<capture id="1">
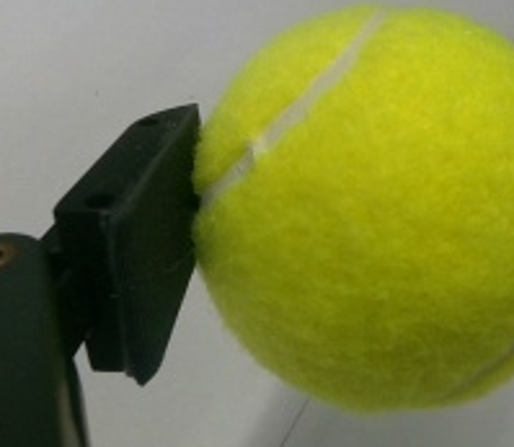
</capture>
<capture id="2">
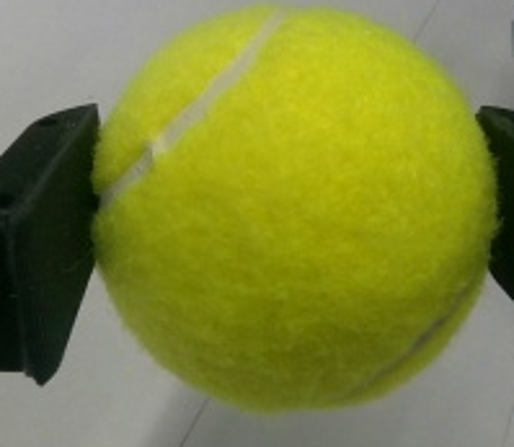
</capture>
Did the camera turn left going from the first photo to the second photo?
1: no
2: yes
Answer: 1
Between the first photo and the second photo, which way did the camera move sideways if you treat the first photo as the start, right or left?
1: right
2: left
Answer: 1
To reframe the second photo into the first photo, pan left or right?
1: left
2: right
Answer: 1
